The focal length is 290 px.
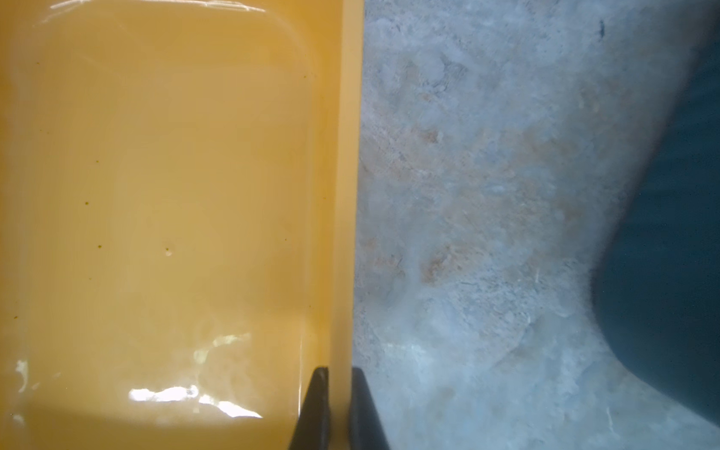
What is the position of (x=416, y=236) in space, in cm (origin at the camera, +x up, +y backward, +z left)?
(-0.5, -14.6, -2.7)

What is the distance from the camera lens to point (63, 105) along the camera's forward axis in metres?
0.122

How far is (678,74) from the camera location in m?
0.163

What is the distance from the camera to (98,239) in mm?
125

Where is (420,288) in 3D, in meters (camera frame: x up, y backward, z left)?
(-0.030, -0.147, -0.030)

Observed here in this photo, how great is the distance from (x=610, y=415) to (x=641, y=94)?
0.517 feet

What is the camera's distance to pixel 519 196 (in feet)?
0.503

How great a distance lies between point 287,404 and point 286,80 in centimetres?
14.2

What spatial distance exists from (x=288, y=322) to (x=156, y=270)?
0.066 metres

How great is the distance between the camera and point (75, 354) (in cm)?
12.5

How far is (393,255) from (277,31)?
11.4 cm

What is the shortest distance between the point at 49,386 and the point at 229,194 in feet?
0.386

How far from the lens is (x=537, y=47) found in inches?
6.06

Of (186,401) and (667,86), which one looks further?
(667,86)

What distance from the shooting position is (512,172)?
0.153 meters

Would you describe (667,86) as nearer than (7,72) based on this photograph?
No

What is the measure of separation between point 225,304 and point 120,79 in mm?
110

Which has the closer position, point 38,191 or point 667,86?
point 38,191

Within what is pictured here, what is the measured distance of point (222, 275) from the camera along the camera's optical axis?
0.131 metres

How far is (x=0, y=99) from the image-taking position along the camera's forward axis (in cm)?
11.6

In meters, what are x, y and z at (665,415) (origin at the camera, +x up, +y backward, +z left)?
(-0.093, -0.165, -0.159)
